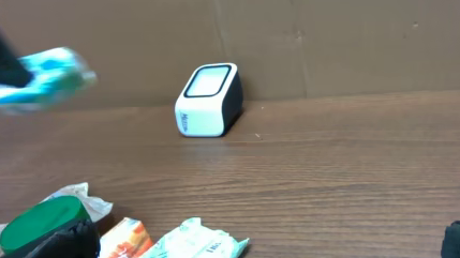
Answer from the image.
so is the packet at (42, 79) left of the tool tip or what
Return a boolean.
true
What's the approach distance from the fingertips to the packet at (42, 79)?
217 mm
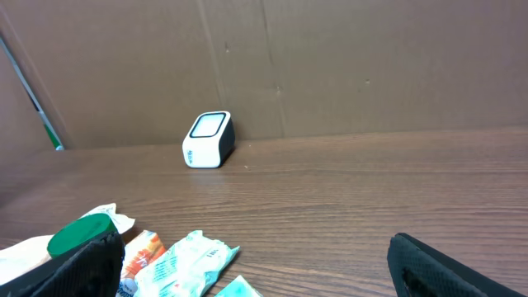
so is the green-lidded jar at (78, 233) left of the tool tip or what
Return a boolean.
true
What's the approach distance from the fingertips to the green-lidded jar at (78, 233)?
161 mm
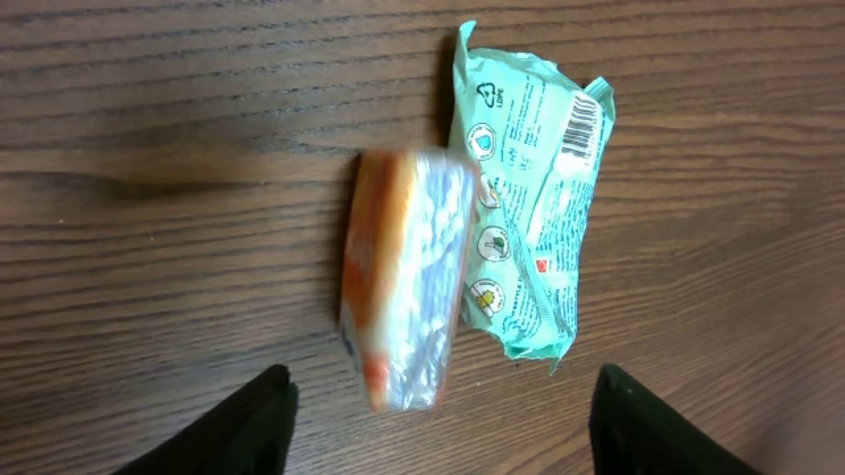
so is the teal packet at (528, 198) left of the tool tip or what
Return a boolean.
false
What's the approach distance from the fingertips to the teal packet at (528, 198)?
84 mm
